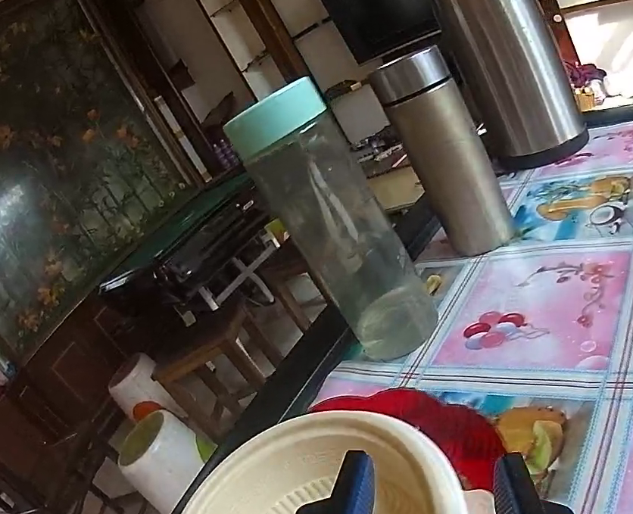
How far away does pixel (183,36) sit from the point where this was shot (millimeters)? approximately 3241 mm
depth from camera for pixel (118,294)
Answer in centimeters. approximately 202.4 cm
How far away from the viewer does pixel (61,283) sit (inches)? approximately 105.0 in
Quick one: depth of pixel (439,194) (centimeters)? approximately 39.1 cm
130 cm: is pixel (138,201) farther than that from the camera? yes
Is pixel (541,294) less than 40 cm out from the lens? yes
